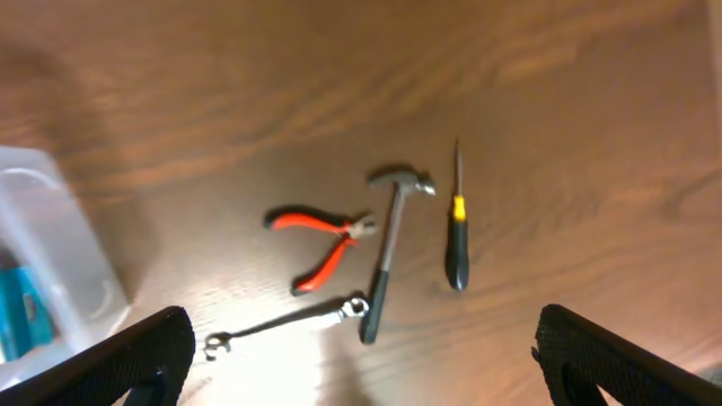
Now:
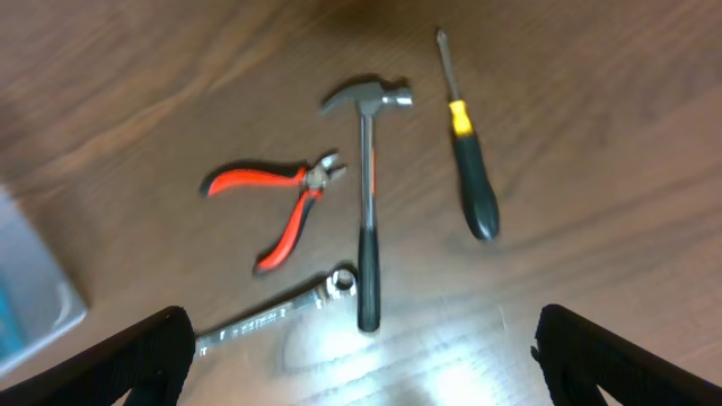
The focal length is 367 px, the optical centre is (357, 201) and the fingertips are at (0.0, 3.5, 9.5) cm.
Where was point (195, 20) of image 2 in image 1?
[287, 91]
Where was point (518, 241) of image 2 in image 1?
[473, 292]
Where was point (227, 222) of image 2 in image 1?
[277, 249]
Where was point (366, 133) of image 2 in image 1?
[398, 206]
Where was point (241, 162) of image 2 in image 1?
[301, 208]
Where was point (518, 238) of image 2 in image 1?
[473, 290]
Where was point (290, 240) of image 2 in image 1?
[329, 272]
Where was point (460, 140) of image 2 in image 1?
[456, 223]
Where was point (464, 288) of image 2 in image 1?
[433, 318]
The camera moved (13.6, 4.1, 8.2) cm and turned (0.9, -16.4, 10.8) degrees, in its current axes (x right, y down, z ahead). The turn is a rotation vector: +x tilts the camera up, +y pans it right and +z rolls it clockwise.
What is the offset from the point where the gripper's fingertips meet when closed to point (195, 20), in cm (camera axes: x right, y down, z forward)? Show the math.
In image 1: (287, 91)
Lens distortion: small
Without the rotation = (287, 91) rotated by (-0.9, 16.4, -10.8) degrees = (374, 104)
Shift in x = 374 - 195 = 179 px
Pixels from centre = 374 - 357 = 17 px
Depth = (focal length * move right - pixels from centre * move ahead) / shift = (367 * 13.6 - 17 * 8.2) / 179 = (4991.2 - 139.4) / 179 = 4851.8 / 179 = 27.1 cm
Right of the camera ≈ -12.1 cm
Down from the camera ≈ -13.5 cm
Offset = (right, down, depth) - fingertips = (-12.1, -13.5, 27.1) - (0.0, 3.5, 9.5) = (-12.1, -17.0, 17.6) cm
Would the fingertips close on that exact spot? no
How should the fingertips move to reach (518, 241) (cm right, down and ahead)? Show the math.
In image 1: (473, 292)
Lens distortion: small
Without the rotation = (473, 292) rotated by (-0.9, 16.4, -10.8) degrees = (624, 275)
Shift in x = 624 - 518 = 106 px
Pixels from centre = 624 - 357 = 267 px
Depth = (focal length * move right - pixels from centre * move ahead) / shift = (367 * 13.6 - 267 * 8.2) / 106 = (4991.2 - 2189.4) / 106 = 2801.8 / 106 = 26.4 cm
Right of the camera = (x - centre x) * depth / focal length = (518 - 357) * 26.4 / 367 = 11.6 cm
Down from the camera = (y - centre y) * depth / focal length = (241 - 201) * 26.4 / 367 = 2.9 cm
Offset = (right, down, depth) - fingertips = (11.6, 2.9, 26.4) - (0.0, 3.5, 9.5) = (11.6, -0.6, 16.9) cm
Would the fingertips close on that exact spot? no
